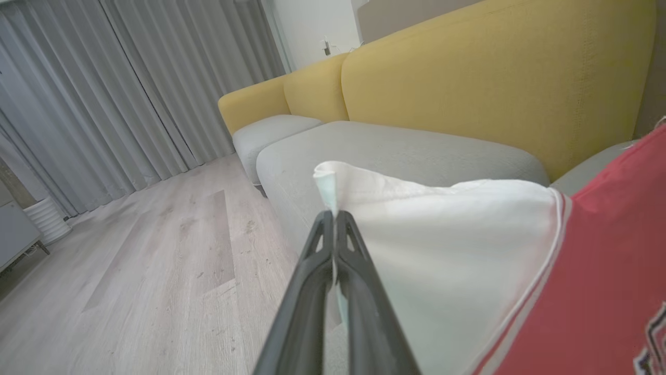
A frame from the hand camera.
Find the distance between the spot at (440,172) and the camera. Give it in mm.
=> 558 mm.
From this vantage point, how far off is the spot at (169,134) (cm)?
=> 285.2 cm.
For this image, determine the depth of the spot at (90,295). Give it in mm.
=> 1189 mm.
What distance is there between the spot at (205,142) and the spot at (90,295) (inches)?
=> 86.4 in.
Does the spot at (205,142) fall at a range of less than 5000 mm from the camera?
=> Yes.
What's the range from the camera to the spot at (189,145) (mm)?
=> 2958 mm.
